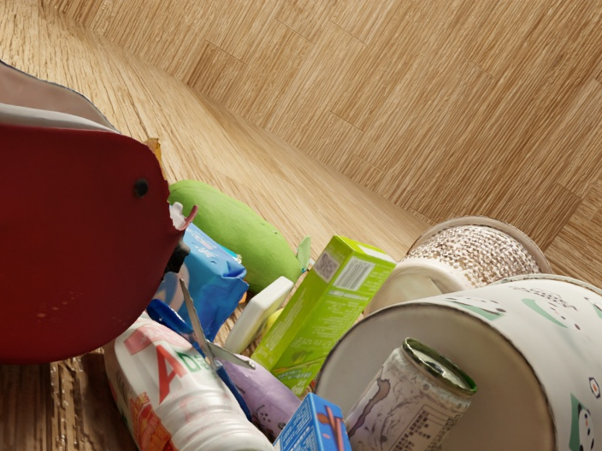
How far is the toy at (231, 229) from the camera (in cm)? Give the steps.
Edges: (169, 190), (311, 264)
True size across the view ≈ 18.2 cm
Size in the image = √((311 − 169)² + (264 − 190)²) = 160 px
Focal length ≈ 780 px
Depth = focal length × true size ÷ size in the image = 780 × 18.2 ÷ 160 = 88.7 cm
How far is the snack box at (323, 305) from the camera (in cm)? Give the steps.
Edges: (369, 245), (275, 376)
True size across the view ≈ 13.9 cm
Size in the image = √((369 − 275)² + (376 − 245)²) = 161 px
Depth = focal length × true size ÷ size in the image = 780 × 13.9 ÷ 161 = 67.3 cm
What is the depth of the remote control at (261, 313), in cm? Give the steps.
Edges: (285, 277), (228, 350)
True size across the view ≈ 9.3 cm
Size in the image = √((285 − 228)² + (350 − 277)²) = 93 px
Depth = focal length × true size ÷ size in the image = 780 × 9.3 ÷ 93 = 78.0 cm
